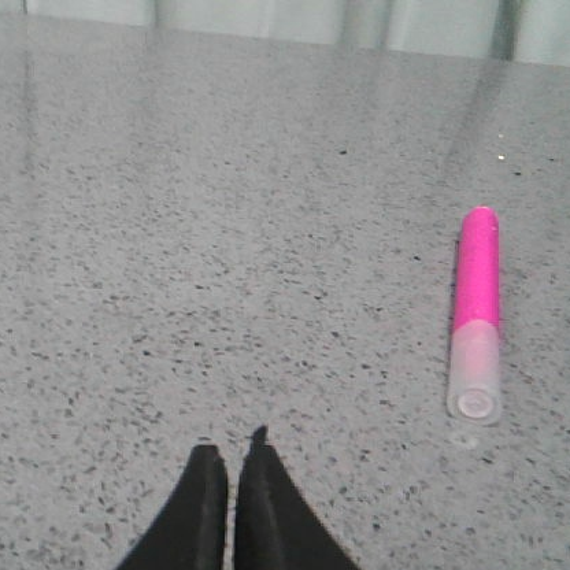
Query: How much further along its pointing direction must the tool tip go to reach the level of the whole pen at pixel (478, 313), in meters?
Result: 0.12 m ahead.
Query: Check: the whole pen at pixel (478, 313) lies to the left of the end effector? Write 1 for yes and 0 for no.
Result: 0
